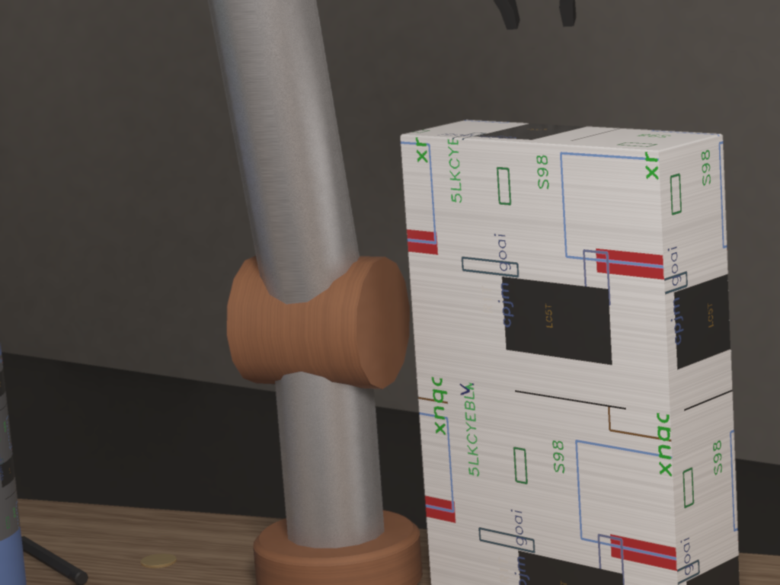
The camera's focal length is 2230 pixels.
**Report the depth value at point 365,321.**
134 centimetres

**Given 200 centimetres, is the pencil located at 54,561 nearer the camera than that?**
Yes

**In this picture, how far from the camera is point 431,248?**
132 centimetres

**please estimate depth for point 410,178**
132 centimetres

**Depth-wise, which is further back, point 116,532 or point 577,445?**
Point 116,532

**Tell me the distance from the viewpoint to point 199,378.**
459 centimetres

